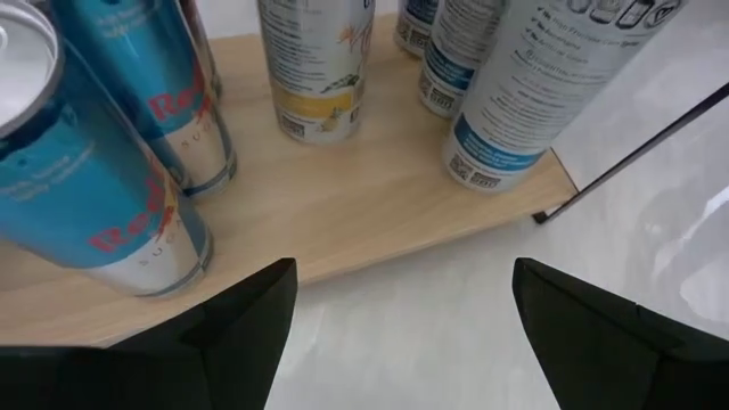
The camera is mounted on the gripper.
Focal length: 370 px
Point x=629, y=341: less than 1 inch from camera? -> nope
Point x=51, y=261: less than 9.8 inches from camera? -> yep
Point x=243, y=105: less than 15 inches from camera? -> yep
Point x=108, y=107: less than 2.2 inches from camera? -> nope
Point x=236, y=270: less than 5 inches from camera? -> nope
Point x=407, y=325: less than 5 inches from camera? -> nope
